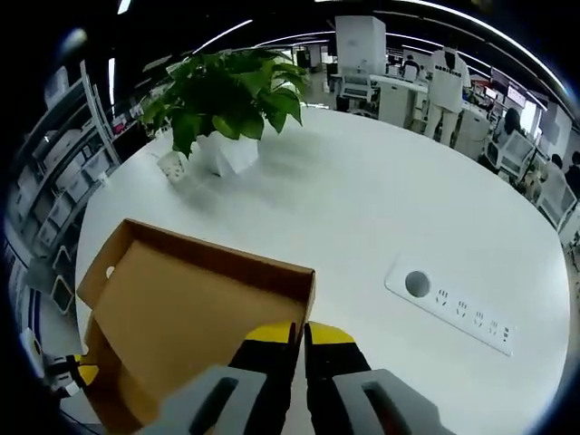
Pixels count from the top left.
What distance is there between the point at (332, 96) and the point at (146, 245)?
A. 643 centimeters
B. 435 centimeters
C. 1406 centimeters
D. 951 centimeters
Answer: B. 435 centimeters
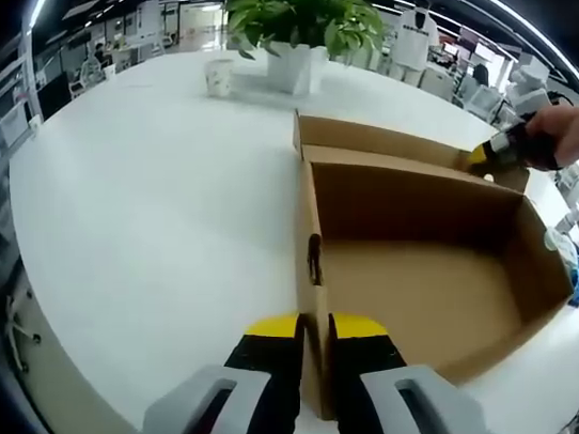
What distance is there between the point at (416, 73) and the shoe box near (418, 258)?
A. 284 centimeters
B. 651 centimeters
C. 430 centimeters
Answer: A. 284 centimeters
